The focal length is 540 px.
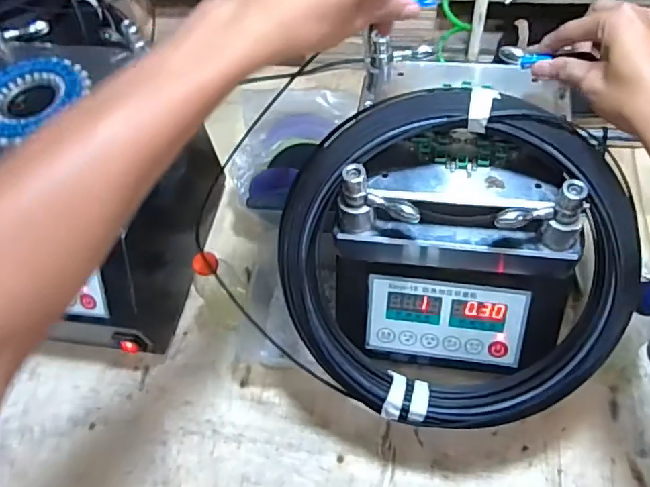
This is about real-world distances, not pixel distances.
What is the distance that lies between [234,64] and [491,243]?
10.57 inches

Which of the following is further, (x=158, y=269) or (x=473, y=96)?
(x=158, y=269)

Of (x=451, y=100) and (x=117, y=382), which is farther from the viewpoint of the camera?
(x=117, y=382)

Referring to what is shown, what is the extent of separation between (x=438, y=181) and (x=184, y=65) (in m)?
0.239

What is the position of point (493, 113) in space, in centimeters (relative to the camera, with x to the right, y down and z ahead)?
(13.4, -10.4, 42.0)

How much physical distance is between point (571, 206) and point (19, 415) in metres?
0.671

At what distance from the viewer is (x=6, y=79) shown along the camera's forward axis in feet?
1.912

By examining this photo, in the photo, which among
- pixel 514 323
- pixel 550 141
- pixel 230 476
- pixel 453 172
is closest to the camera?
pixel 550 141

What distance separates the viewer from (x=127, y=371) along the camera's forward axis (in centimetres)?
70.1

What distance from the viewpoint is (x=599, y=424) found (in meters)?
0.593

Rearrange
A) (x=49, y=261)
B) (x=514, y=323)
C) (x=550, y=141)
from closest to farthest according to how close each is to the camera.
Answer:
(x=49, y=261)
(x=550, y=141)
(x=514, y=323)

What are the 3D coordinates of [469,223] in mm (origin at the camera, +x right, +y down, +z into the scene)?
(127, -18, 466)

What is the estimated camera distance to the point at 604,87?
377mm

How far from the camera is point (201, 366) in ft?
2.251

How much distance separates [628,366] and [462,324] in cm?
24.9

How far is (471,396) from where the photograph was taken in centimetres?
51.1

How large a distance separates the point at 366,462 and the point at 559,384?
24.2 centimetres

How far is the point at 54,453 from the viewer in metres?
0.654

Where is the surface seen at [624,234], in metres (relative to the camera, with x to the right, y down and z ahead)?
(0.246, -0.008, 0.428)

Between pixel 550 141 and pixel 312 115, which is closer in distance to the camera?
pixel 550 141

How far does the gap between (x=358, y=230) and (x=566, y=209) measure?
0.176m

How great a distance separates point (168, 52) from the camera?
30.8 cm

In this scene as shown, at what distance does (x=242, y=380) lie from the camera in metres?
0.676
